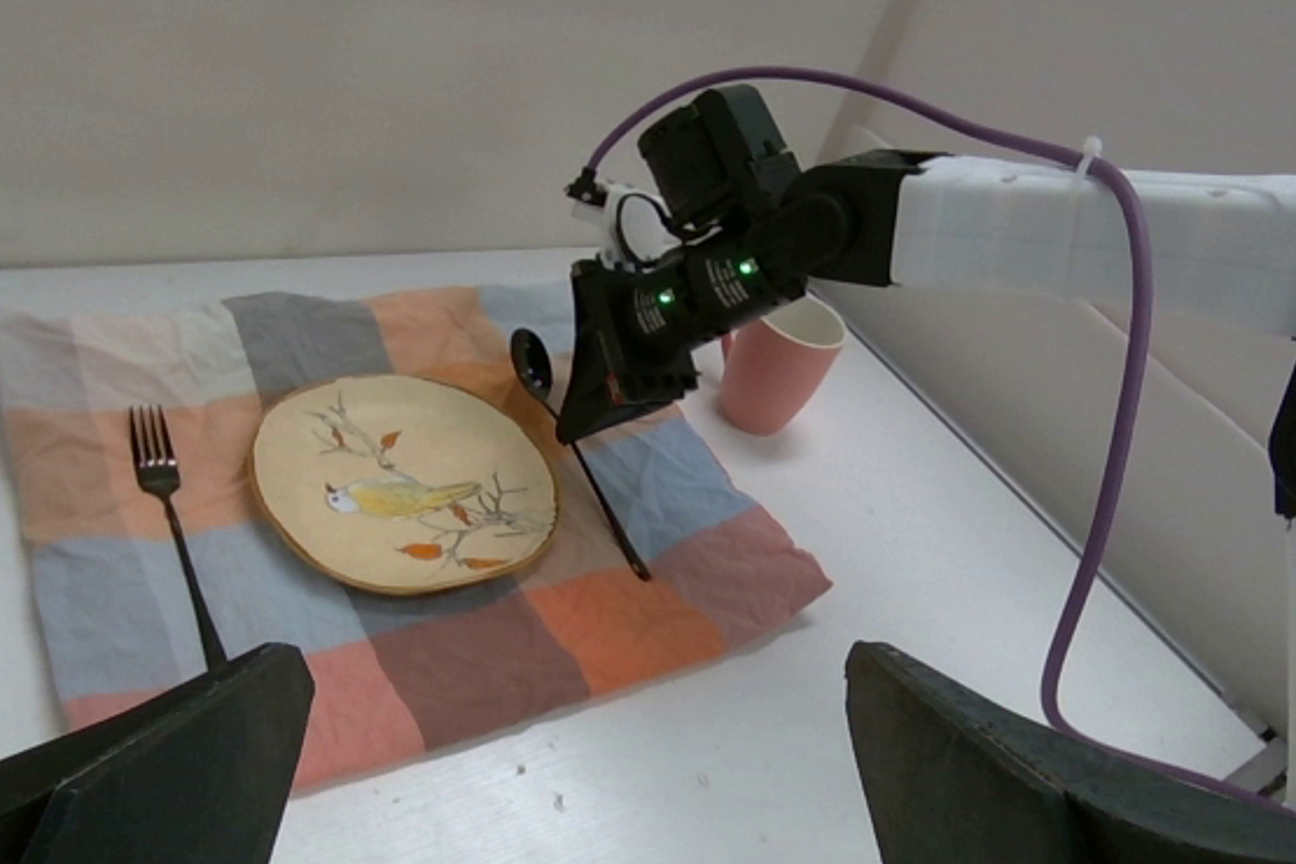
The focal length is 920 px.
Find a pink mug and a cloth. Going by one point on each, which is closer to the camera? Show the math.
Pink mug: at (778, 360), depth ≈ 71.4 cm
Cloth: at (421, 676), depth ≈ 51.3 cm
Comparison: 51.3 < 71.4
Closer to the camera: cloth
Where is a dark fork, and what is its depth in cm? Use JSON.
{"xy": [157, 465], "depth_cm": 54.5}
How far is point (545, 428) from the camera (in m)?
0.679
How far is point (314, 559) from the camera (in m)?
0.531
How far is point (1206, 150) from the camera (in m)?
0.708
